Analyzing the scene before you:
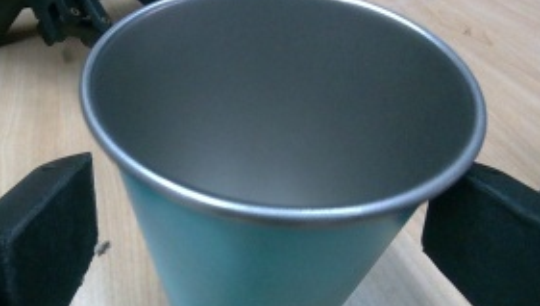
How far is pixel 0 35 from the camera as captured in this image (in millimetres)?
284

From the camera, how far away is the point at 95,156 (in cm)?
22.0

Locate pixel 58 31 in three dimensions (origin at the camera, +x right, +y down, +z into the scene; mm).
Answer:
(-122, -70, 229)

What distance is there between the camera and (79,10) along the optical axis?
23.0 cm

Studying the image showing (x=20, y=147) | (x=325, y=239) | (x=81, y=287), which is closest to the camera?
(x=325, y=239)

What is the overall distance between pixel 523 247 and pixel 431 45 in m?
0.04

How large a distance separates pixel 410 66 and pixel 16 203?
0.09 m

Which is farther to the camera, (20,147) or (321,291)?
(20,147)

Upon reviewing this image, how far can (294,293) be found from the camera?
9.3 centimetres

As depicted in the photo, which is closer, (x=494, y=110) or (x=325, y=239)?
(x=325, y=239)

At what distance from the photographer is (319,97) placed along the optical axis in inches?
4.87

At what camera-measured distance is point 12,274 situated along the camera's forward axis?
2.27 inches

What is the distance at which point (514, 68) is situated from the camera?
325 millimetres

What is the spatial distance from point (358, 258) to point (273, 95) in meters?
0.07

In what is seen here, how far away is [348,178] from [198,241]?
61 millimetres

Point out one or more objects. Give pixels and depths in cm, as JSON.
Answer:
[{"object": "teal cup", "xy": [264, 295], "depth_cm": 9.3}]

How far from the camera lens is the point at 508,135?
26.7cm

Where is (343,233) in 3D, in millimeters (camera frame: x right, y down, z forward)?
(11, 12, 65)
